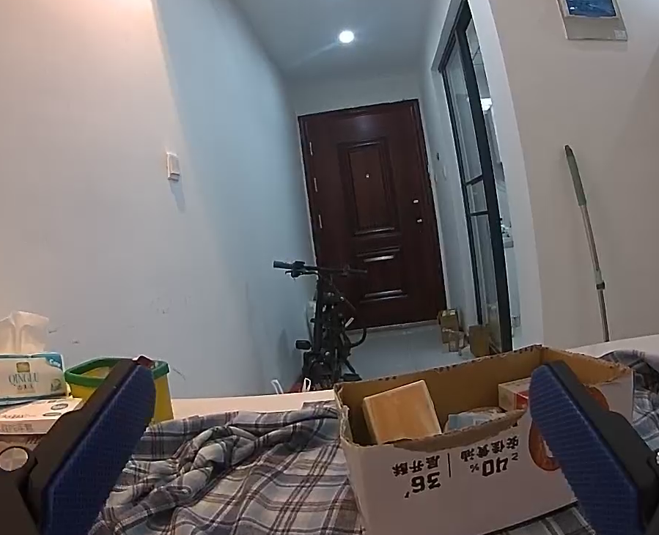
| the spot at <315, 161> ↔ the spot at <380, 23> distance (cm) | 168.9 |
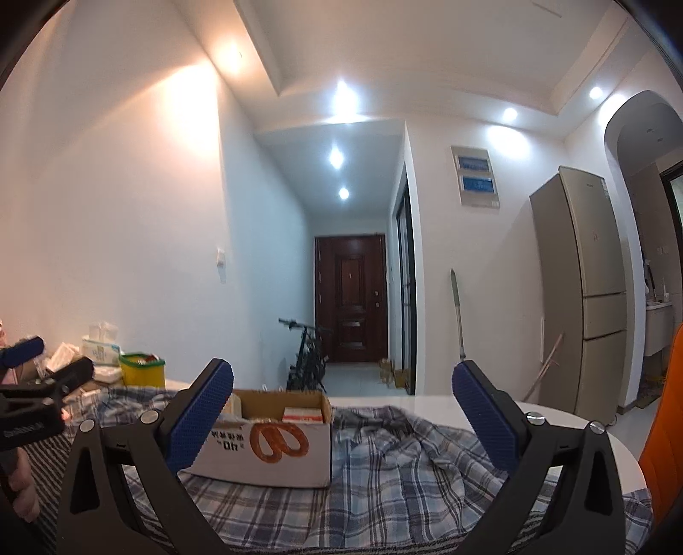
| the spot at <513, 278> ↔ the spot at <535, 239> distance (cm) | 39.0 |
